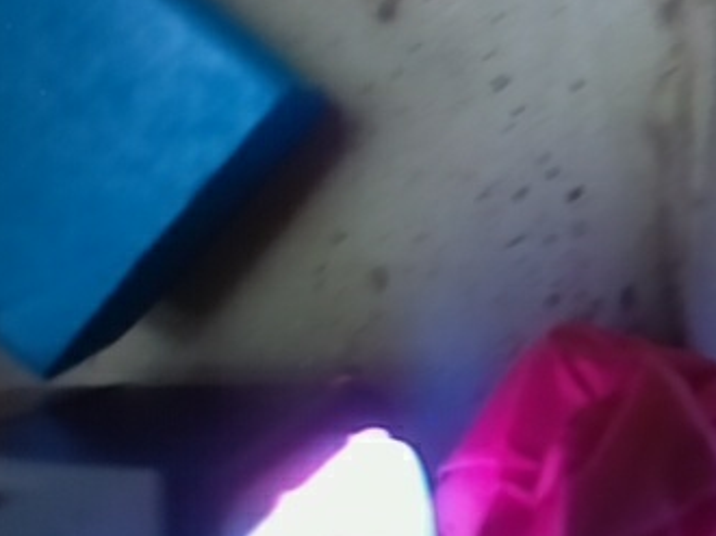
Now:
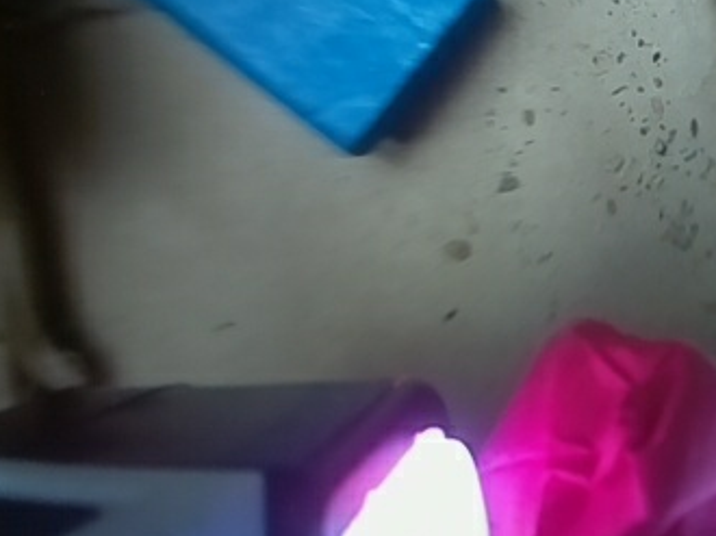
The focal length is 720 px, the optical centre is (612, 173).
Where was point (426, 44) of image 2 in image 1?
[178, 204]
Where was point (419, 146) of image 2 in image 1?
[210, 321]
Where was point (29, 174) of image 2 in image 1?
out of view
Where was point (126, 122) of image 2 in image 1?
out of view
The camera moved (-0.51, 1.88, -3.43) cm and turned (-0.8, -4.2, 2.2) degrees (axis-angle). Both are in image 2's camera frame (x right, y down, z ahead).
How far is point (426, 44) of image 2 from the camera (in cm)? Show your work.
Match in image 1: (178, 204)
Lens distortion: too large to triangulate
Estimated depth: about 8.8 cm
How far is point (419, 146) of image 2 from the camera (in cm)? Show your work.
Match in image 1: (210, 321)
Lens distortion: too large to triangulate
Estimated depth: about 10.5 cm
